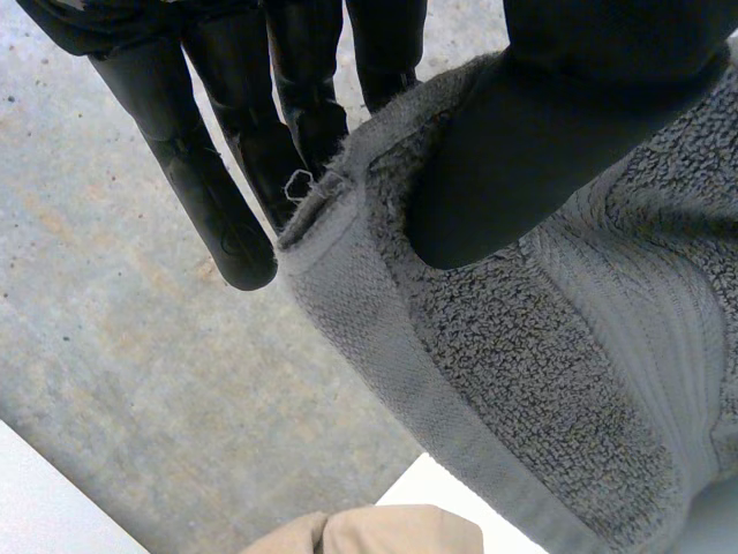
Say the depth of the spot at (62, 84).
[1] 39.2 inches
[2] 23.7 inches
2
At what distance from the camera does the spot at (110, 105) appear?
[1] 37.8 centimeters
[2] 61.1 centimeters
2
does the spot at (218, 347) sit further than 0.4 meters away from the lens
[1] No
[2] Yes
2
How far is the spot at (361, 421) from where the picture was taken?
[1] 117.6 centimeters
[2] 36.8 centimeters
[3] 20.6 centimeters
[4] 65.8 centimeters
4
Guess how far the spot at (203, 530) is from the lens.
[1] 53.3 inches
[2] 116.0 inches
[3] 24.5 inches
3
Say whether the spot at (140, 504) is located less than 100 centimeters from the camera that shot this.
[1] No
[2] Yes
2
